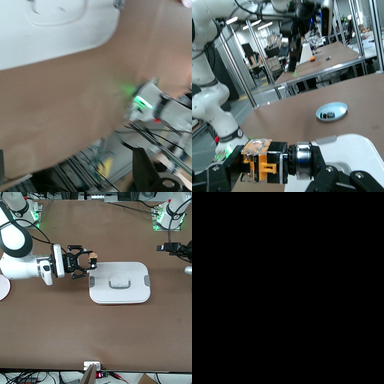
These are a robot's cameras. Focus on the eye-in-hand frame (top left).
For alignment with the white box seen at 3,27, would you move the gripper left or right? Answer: left
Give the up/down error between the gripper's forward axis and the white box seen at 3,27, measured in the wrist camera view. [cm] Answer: 11.3 cm up
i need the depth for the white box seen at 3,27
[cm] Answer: approximately 35.0 cm
